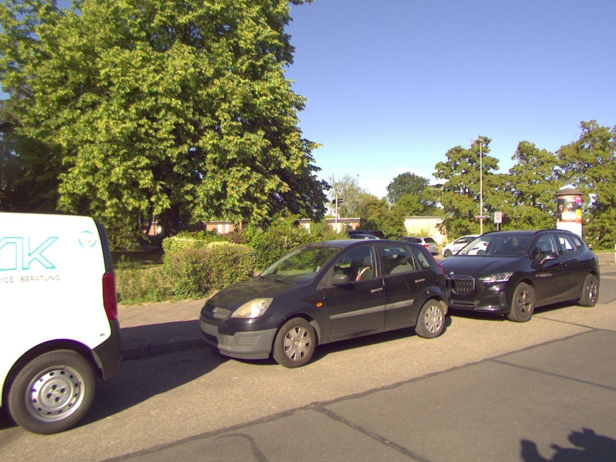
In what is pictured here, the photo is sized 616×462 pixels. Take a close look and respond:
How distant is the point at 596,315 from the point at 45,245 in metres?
8.14

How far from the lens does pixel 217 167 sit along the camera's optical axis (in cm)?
1486

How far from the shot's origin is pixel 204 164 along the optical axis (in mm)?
15280

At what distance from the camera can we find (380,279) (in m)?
5.97

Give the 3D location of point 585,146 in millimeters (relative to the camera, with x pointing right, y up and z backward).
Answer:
(21908, 6431, -35550)

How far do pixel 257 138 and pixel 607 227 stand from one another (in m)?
31.9

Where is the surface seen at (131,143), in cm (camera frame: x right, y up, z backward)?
(-573, 273, -1368)

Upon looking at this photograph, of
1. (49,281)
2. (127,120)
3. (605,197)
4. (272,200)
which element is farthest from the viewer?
(605,197)

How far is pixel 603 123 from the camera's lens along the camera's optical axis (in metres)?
35.6

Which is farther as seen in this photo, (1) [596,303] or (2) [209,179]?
(2) [209,179]

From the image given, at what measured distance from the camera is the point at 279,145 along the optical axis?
18952 millimetres

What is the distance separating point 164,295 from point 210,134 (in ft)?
22.3

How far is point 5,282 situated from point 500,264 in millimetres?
7168

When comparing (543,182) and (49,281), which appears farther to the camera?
(543,182)

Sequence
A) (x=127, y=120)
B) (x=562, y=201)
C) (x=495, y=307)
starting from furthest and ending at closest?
(x=562, y=201)
(x=127, y=120)
(x=495, y=307)

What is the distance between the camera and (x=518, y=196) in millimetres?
39187

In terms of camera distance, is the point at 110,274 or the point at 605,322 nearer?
the point at 110,274

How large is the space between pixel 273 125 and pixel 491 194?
79.2 ft

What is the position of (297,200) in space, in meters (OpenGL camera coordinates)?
(-0.59, 1.51, -22.52)

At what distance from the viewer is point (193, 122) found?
1751cm

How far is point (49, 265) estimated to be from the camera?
3.36 meters

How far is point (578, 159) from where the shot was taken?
36364mm

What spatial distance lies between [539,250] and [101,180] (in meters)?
11.2
